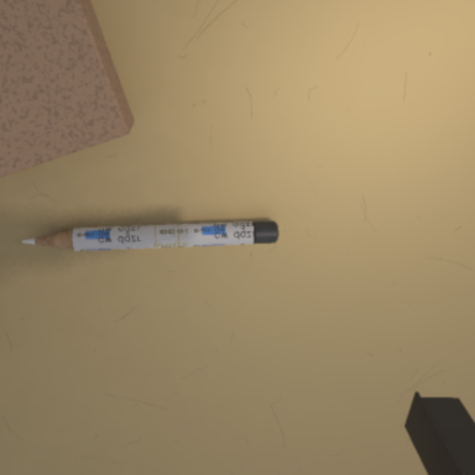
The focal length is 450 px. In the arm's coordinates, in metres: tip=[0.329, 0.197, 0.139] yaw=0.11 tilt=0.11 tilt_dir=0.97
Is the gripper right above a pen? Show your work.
Pen: pixel (162, 236)
Going straight down, the gripper lands at: (178, 220)
Gap right in the picture ≈ -0.007 m
Gap up in the picture ≈ -0.003 m
Picture right, in the arm's axes = (cos(yaw), sin(yaw)) = (cos(0.11), sin(0.11)) = (0.994, 0.110)
Picture up, in the arm's axes = (-sin(yaw), cos(yaw)) = (-0.110, 0.994)
Move = gap right × picture right + gap up × picture up = -0.007 × (0.994, 0.110) + (-0.003) × (-0.110, 0.994) = (-0.007, -0.004) m
Target = tip + move = (0.329, 0.197) + (-0.007, -0.004) = (0.322, 0.193) m
Distance to move = √((-0.007)² + (-0.004)²) = 0.008 m
Lined up (within 0.02 m)? 0.008 < 0.02, so yes
